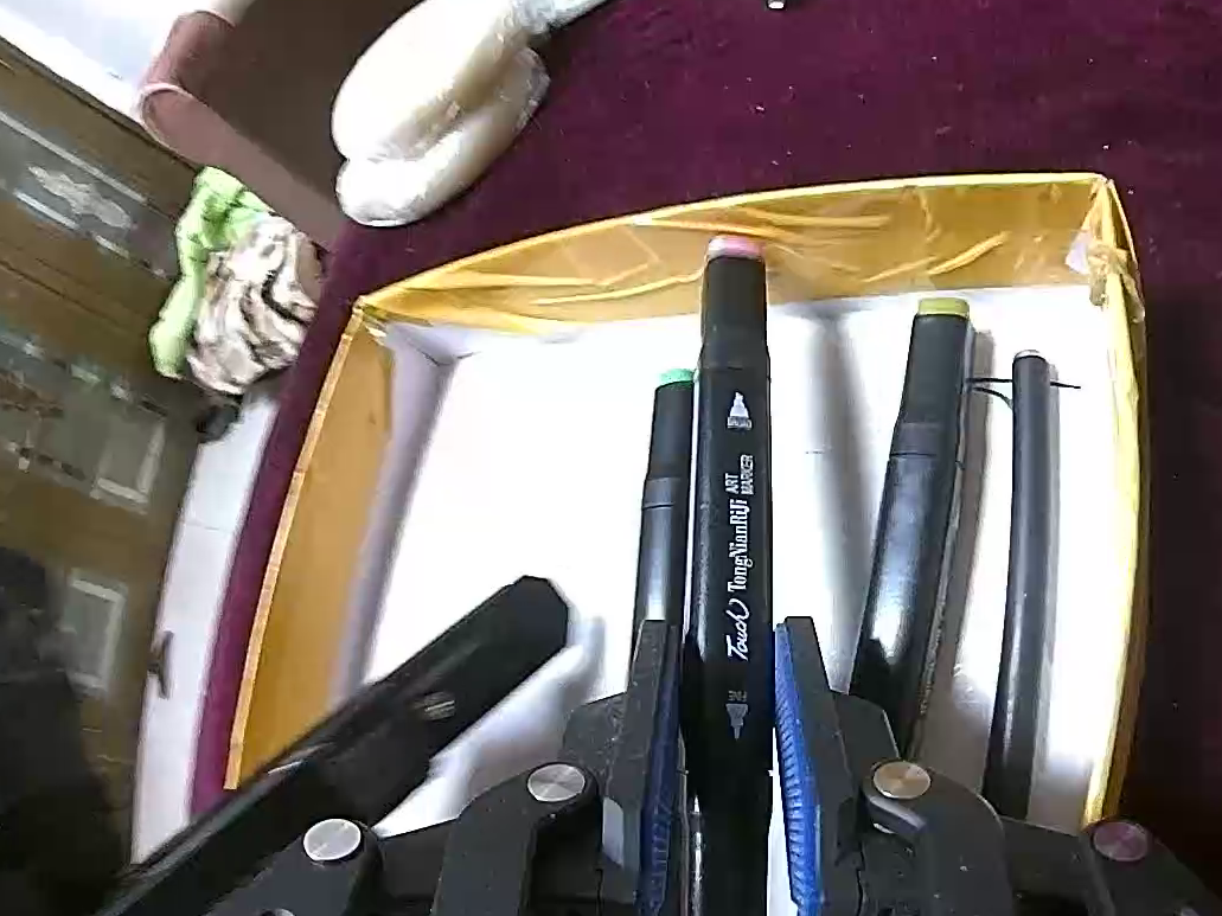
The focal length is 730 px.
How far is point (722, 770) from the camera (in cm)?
11.0
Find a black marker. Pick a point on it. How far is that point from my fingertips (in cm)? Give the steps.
Where the fingertips would meet: pixel (721, 659), depth ≈ 12.9 cm
Black marker: pixel (731, 617), depth ≈ 11.9 cm
Forward = object depth − fingertip depth = 11.9 − 12.9 = -1.0 cm
Right of the fingertips ≈ 0.2 cm
Down from the fingertips ≈ -1.0 cm
Distance = √(forward² + right² + down²) = √((-1.0)² + 0.2² + (-1.0)²) = 1.4 cm
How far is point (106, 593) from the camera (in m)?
2.058
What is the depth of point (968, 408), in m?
0.152
